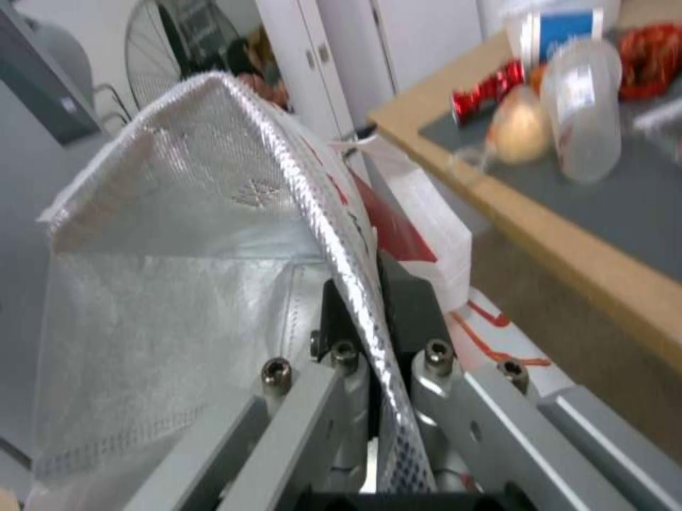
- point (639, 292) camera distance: 10.3 in.
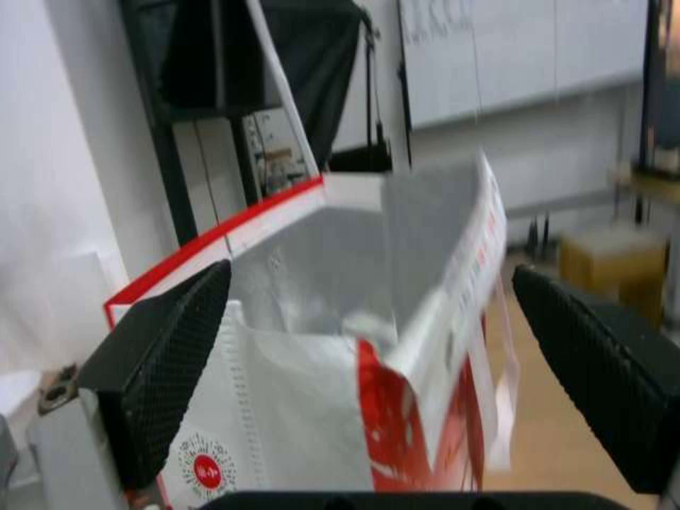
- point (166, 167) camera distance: 33.8 in.
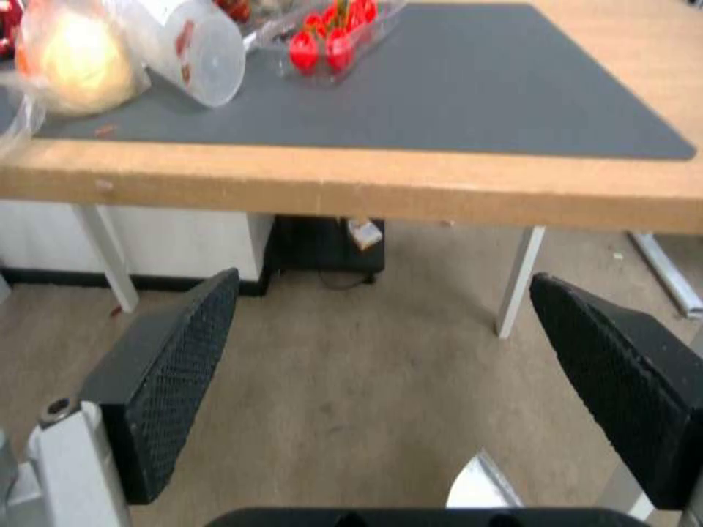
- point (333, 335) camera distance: 43.0 in.
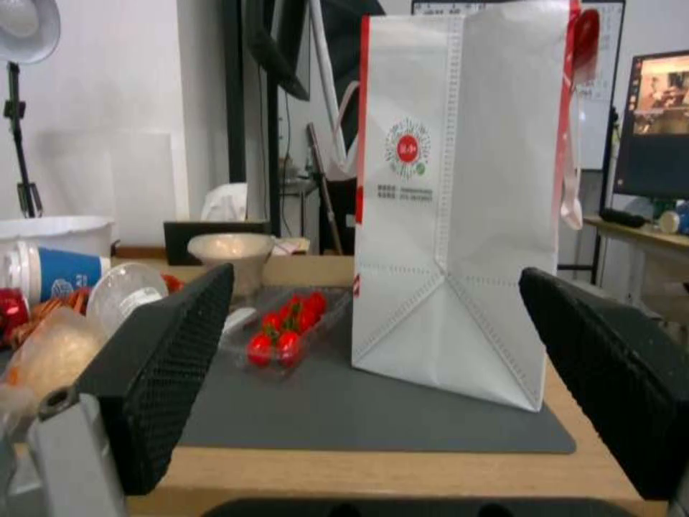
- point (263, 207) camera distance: 53.3 in.
